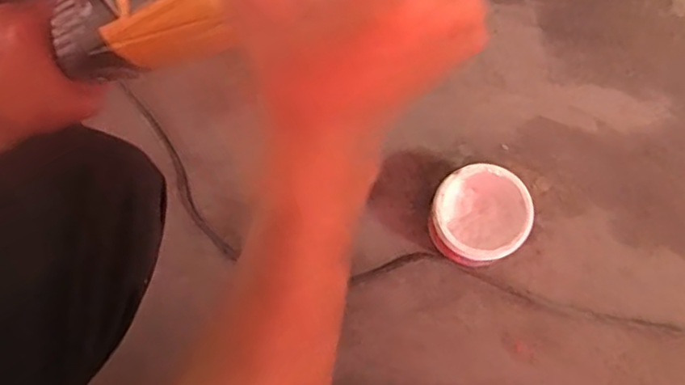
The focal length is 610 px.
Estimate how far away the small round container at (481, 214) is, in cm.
71.8
